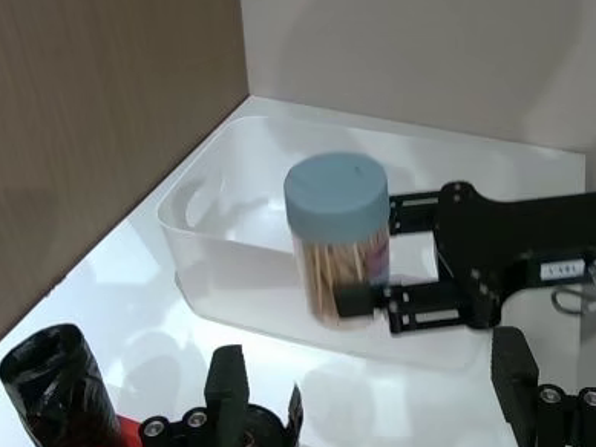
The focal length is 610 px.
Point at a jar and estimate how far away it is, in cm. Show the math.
Pixel: (336, 193)
Opposite edges: (337, 153), (337, 326)
Size in pixels = 326 - 153 = 173 px
Physical size ≈ 8.7 cm
Depth = focal length × physical size / size in pixels = 610 × 8.7 / 173 = 30.7 cm
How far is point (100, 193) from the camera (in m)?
0.65
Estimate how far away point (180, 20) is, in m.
0.72
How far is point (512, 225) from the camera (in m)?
0.31
